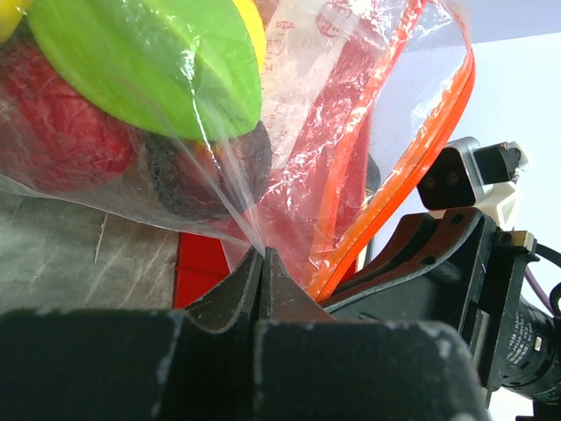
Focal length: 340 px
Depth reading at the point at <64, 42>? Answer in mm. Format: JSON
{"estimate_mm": 104}
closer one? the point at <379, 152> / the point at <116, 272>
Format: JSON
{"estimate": "point at <379, 152>"}
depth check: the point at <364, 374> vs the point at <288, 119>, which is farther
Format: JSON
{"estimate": "point at <288, 119>"}
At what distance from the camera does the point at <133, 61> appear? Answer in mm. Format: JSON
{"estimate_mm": 103}
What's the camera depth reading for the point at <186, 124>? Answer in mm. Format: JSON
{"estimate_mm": 114}
